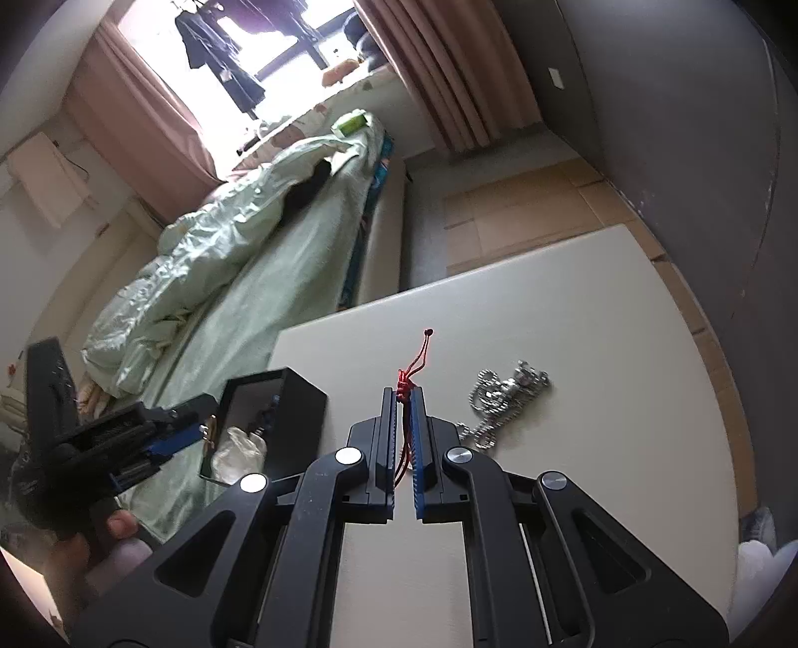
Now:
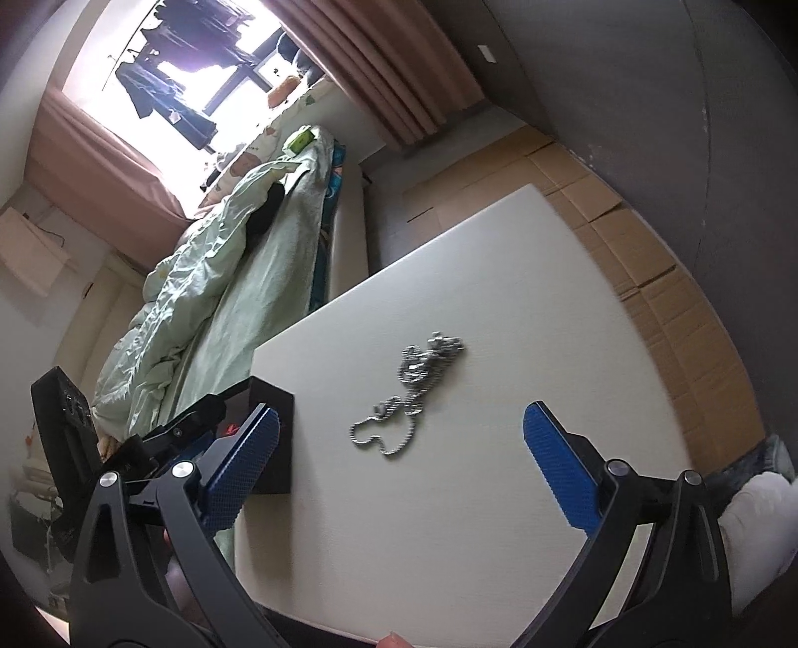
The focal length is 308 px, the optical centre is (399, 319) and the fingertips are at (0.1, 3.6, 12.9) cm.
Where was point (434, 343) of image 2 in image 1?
[521, 373]
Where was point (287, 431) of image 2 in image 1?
[314, 436]
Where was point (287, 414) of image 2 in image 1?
[316, 416]
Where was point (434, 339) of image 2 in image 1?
[520, 369]
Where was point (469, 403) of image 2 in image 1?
[550, 445]
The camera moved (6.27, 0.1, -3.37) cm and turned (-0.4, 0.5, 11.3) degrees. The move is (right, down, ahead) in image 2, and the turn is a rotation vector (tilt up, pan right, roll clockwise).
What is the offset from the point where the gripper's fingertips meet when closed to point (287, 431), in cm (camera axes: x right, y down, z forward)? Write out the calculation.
Same point in image 1: (314, 436)
Lens distortion: too large to triangulate
Depth by eye ≈ 29.7 cm
Right of the camera ≈ -12.0 cm
Down from the camera ≈ 12.0 cm
From the fingertips = (right, down, depth) - fingertips = (-12.0, 12.0, 29.7) - (0.1, 3.6, 12.9) = (-12.1, 8.4, 16.8) cm
Between the fingers? no
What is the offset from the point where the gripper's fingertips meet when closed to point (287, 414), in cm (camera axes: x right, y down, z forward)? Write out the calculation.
Same point in image 1: (316, 416)
Lens distortion: too large to triangulate
Depth by eye ≈ 30.9 cm
Right of the camera ≈ -12.4 cm
Down from the camera ≈ 10.5 cm
From the fingertips = (right, down, depth) - fingertips = (-12.4, 10.5, 30.9) - (0.1, 3.6, 12.9) = (-12.5, 6.9, 18.0) cm
Between the fingers? no
